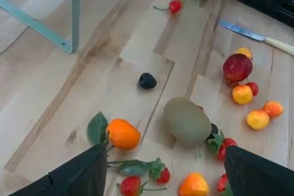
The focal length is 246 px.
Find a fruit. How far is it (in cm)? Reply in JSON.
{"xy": [188, 121], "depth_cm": 31.9}
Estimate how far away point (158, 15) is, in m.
0.47
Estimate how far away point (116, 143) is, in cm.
28.5
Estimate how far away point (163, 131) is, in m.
0.34
